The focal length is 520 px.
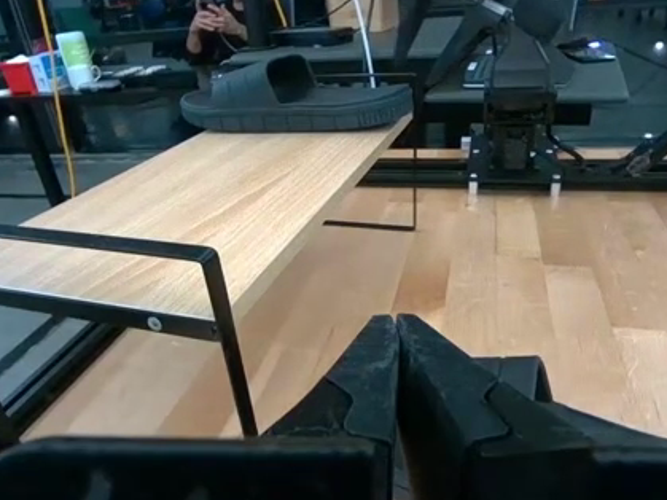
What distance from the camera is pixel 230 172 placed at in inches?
16.59

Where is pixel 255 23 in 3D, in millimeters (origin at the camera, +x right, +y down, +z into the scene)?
(-166, -486, 1106)

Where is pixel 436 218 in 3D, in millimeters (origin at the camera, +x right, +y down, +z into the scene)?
(130, -39, 641)

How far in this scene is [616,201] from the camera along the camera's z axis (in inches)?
25.14

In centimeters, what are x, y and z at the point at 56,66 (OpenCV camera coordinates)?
(-117.2, -77.9, 220.3)

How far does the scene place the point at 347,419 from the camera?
0.062 m

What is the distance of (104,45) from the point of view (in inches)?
137.77

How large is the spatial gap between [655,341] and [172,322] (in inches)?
14.62

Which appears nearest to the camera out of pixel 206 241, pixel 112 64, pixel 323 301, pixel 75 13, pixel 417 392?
pixel 417 392

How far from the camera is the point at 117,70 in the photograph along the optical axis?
2.261 meters

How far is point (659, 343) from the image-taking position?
15.83 inches

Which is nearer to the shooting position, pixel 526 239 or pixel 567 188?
pixel 526 239

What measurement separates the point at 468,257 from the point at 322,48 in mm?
708

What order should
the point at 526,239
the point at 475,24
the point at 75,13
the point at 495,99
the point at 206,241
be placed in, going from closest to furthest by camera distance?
the point at 206,241 → the point at 475,24 → the point at 526,239 → the point at 495,99 → the point at 75,13

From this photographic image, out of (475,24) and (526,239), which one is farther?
(526,239)

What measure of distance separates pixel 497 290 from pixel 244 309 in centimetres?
30.7

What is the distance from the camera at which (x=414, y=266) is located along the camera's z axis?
54.3 cm

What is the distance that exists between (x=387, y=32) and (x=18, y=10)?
333.5cm

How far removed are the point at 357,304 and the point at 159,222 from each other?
21.4 cm

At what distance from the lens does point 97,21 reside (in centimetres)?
345.0

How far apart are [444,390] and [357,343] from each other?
2.1cm

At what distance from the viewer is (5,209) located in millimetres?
3253

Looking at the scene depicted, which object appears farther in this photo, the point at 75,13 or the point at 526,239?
the point at 75,13
